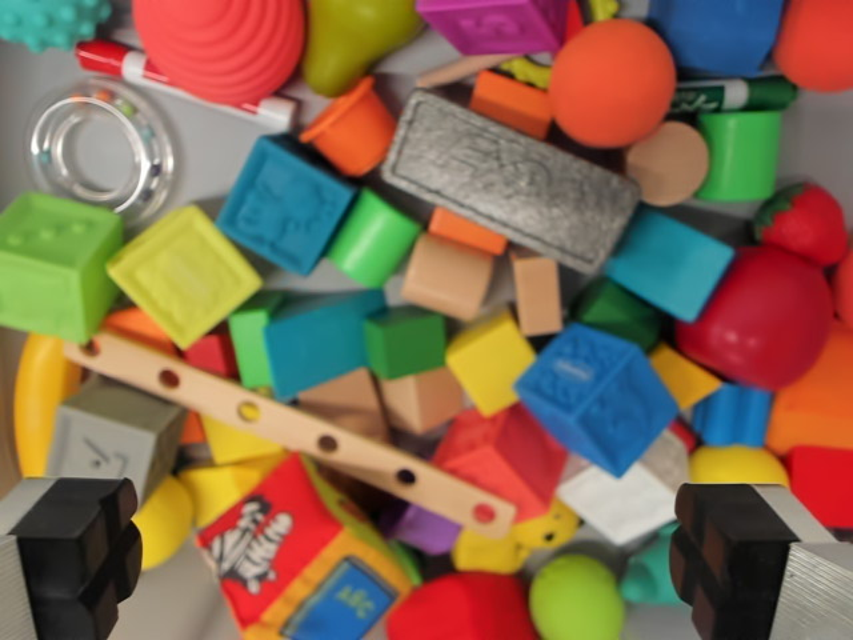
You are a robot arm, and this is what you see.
Should the operator aim the camera further left or right to frame the yellow-green block at (183, 274) in the middle?
Left.
If the long wooden strip and the blue block at (595, 396) were packed into a tray keeping their left-to-right order from the photo, which end would the blue block at (595, 396) go in, left or right?
Right.
If a laser pointer's dot moved from the orange ball to the yellow-green block at (183, 274) on a screen displaying this picture, would it travel left or right?
Left.
If a spotlight sweeping sideways lit the orange ball first and then the long wooden strip, which way was it moving, right or left?
Left.
Treating the image as a 2D array with row 0 at the bottom, is the yellow-green block at (183, 274) in a lower-numbered row than the red block at (513, 455)?
No.
